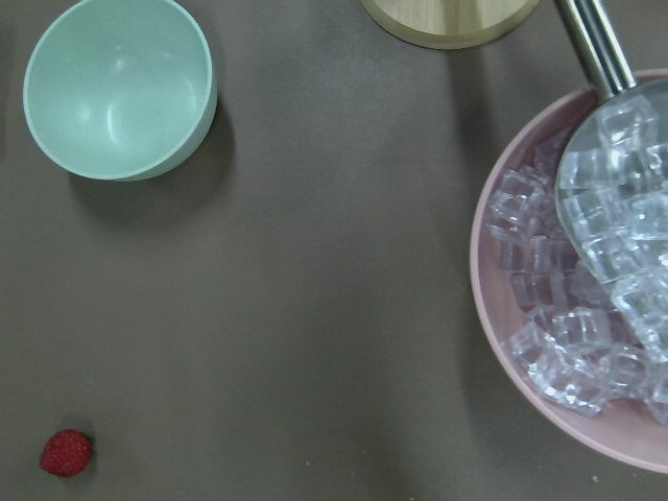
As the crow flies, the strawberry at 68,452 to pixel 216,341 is 5 inches.
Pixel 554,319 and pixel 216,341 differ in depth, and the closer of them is pixel 554,319.
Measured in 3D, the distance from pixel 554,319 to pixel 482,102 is 6 inches.
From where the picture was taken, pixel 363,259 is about 14 inches away.
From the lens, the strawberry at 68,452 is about 13 inches away.
